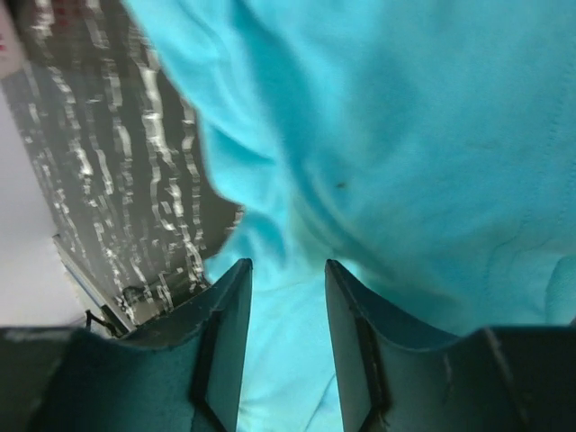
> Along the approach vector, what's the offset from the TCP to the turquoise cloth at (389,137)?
1.8cm along the approach axis.
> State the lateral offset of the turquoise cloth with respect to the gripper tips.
Something like 3.5cm to the right.
